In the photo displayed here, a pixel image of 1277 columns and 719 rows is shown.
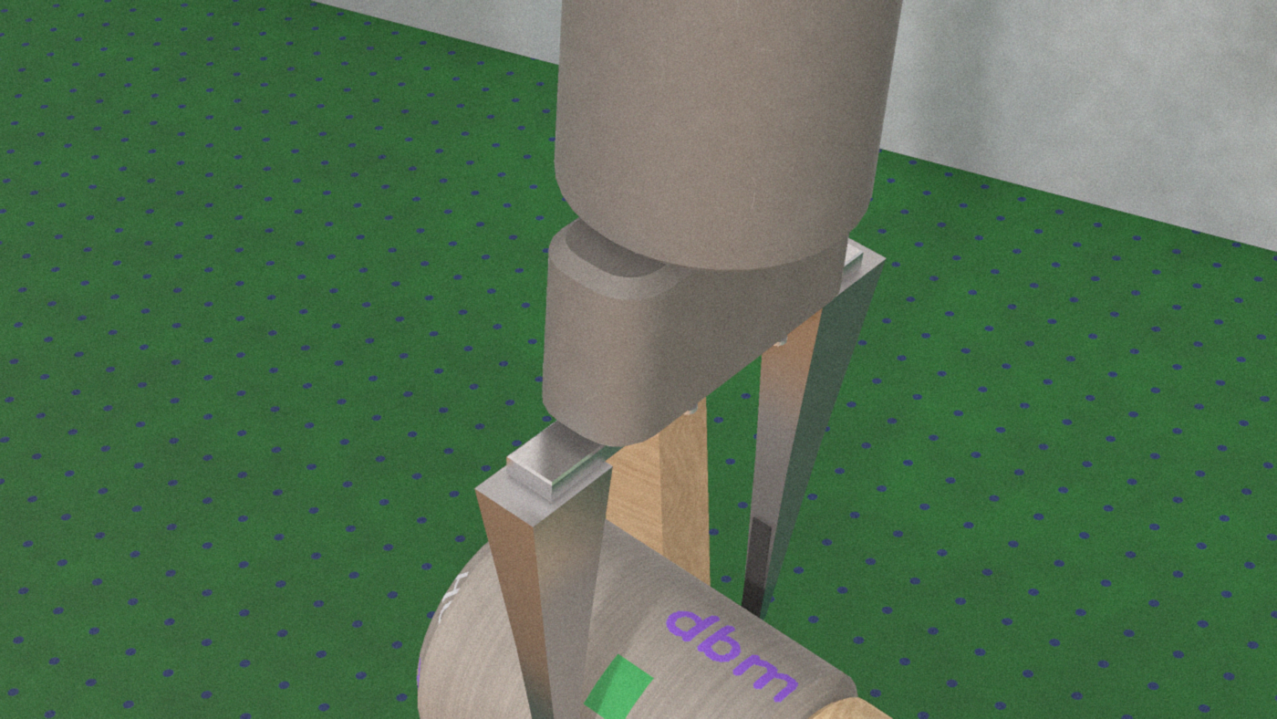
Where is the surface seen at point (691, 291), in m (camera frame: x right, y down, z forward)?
(0.012, -0.015, 0.512)

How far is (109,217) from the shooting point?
2806mm

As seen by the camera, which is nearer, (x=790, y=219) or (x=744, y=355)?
(x=790, y=219)

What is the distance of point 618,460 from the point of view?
1575 mm

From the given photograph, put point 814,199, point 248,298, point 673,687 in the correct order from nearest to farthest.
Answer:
point 814,199, point 673,687, point 248,298

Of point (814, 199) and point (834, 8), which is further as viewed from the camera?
point (814, 199)

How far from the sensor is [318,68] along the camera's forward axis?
308.1 centimetres

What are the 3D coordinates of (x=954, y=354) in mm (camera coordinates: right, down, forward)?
(338, -5, 2527)

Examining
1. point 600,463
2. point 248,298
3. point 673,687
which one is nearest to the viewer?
point 600,463

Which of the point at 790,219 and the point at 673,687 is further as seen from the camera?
the point at 673,687

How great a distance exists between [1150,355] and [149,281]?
1119mm

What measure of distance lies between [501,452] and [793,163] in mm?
1946

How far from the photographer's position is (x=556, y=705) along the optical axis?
0.583 metres

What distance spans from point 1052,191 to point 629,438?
231.3 centimetres

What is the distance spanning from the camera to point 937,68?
276.9cm

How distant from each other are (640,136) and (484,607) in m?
0.193

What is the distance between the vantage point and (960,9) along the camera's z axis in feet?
8.887

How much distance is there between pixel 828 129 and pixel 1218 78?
2.200 metres

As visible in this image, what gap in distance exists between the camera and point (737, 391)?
8.159 ft

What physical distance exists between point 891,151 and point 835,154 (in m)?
2.401

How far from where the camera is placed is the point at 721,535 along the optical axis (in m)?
2.301

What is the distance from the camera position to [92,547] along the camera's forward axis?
2319 mm

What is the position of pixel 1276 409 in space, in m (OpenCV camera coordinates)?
(0.656, 0.051, 2.432)
